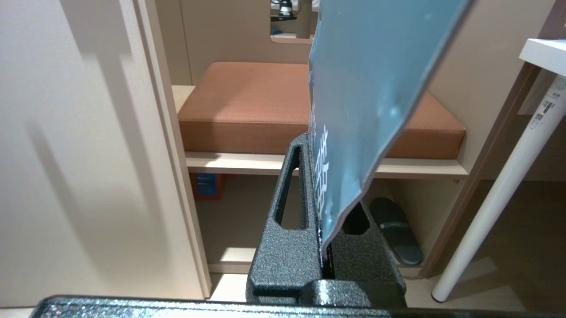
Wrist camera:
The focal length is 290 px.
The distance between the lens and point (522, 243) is 102.9 centimeters.
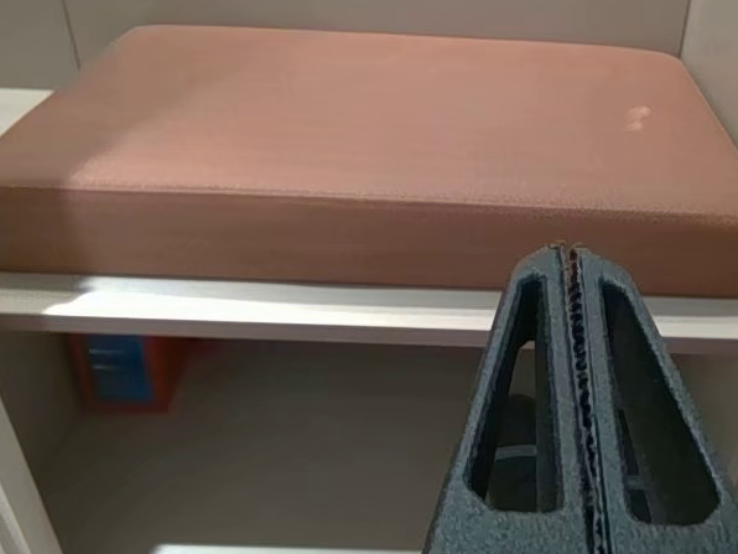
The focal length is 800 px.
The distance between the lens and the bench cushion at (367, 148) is 73.6 centimeters.
